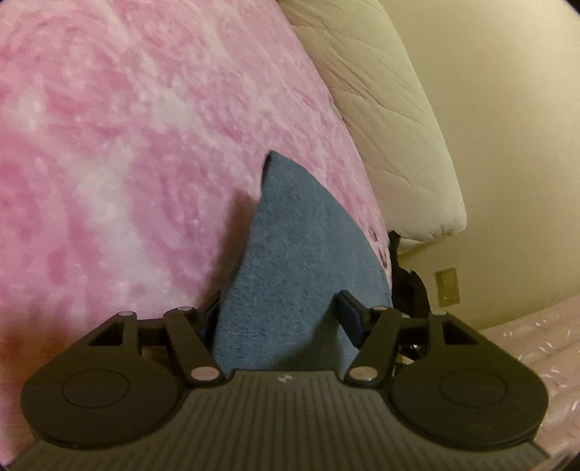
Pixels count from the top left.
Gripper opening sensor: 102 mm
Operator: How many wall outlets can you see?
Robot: One
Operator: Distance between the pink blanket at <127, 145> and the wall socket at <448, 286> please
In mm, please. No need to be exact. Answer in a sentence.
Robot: They're about 1089 millimetres apart.
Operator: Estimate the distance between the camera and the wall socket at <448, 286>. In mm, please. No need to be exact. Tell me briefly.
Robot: Roughly 916 millimetres from the viewpoint.
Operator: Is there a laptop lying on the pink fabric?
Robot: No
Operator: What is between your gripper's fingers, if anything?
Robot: A dark grey-blue piece of fabric is bunched up between my gripper's fingers.
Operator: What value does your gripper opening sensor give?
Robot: My gripper opening sensor reads 102 mm.
